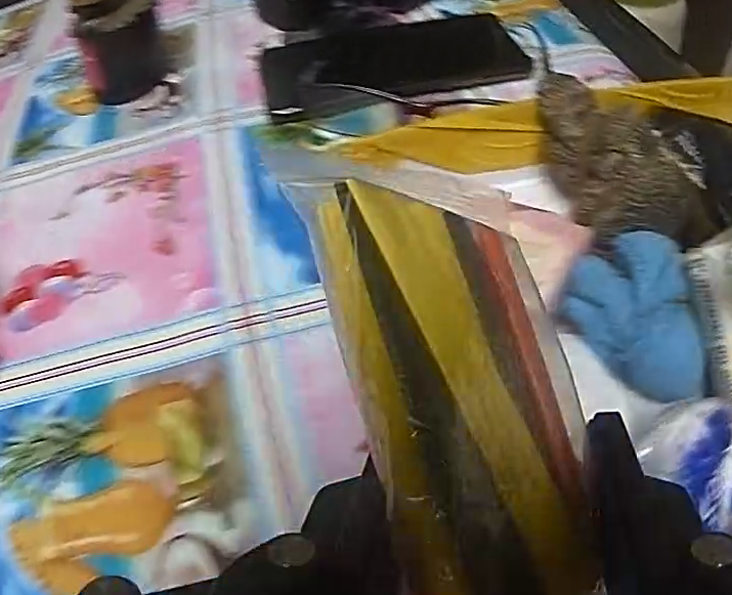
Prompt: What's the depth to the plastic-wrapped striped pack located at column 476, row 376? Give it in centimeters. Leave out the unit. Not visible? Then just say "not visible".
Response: 9.6

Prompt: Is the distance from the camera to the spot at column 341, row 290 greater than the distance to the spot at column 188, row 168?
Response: no

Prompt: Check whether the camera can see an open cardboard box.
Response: no

